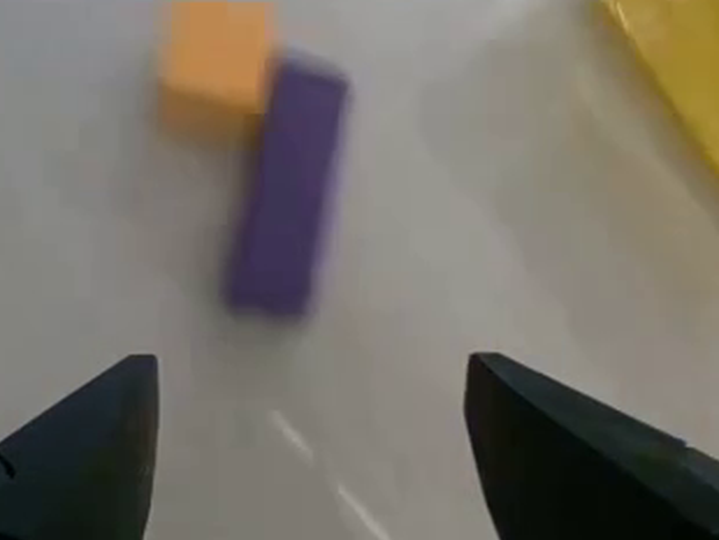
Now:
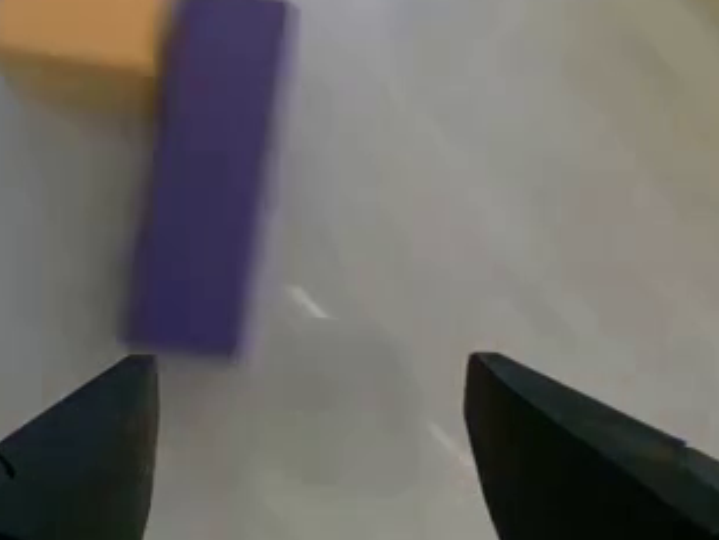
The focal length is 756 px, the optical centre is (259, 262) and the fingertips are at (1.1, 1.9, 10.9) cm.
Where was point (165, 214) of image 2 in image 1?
[260, 207]
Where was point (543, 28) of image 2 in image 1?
[529, 121]
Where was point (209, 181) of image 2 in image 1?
[292, 189]
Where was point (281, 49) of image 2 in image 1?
[343, 110]
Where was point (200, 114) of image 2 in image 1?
[288, 144]
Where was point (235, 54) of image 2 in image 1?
[311, 109]
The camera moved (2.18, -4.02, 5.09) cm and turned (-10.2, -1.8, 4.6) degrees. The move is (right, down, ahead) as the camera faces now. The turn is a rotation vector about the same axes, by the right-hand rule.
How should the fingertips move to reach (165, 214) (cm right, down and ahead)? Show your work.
In image 1: (260, 207)
Lens distortion: small
With the camera's turn undone = (260, 207) rotated by (10.2, 1.8, -4.6) degrees = (274, 68)
Shift in y = 68 - 214 = -146 px
Pixels from centre = 68 - 262 = -194 px
Depth = (focal length * move down - pixels from centre * move ahead) / shift = (756 * (-4.02) - (-194) * 5.09) / (-146) = (-3039.12 - (-987.46)) / (-146) = -2051.66 / (-146) = 14.1 cm
Right of the camera = (x - centre x) * depth / focal length = (165 - 259) * 14.1 / 756 = -1.8 cm
Down from the camera = (y - centre y) * depth / focal length = (214 - 262) * 14.1 / 756 = -0.9 cm
From the fingertips = (right, down, depth) - fingertips = (-1.8, -0.9, 14.1) - (1.1, 1.9, 10.9) = (-2.9, -2.8, 3.2) cm
Between the fingers? no
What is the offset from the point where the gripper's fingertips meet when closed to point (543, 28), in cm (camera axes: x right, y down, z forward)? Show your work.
In image 1: (529, 121)
Lens distortion: small
With the camera's turn undone = (529, 121) rotated by (10.2, 1.8, -4.6) degrees = (553, -51)
Shift in y = -51 - 28 = -79 px
Pixels from centre = -51 - 262 = -313 px
Depth = (focal length * move down - pixels from centre * move ahead) / shift = (756 * (-4.02) - (-313) * 5.09) / (-79) = (-3039.12 - (-1593.17)) / (-79) = -1445.95 / (-79) = 18.3 cm
Right of the camera = (x - centre x) * depth / focal length = (543 - 259) * 18.3 / 756 = 6.9 cm
Down from the camera = (y - centre y) * depth / focal length = (28 - 262) * 18.3 / 756 = -5.7 cm
From the fingertips = (right, down, depth) - fingertips = (6.9, -5.7, 18.3) - (1.1, 1.9, 10.9) = (5.8, -7.6, 7.4) cm
Between the fingers? no
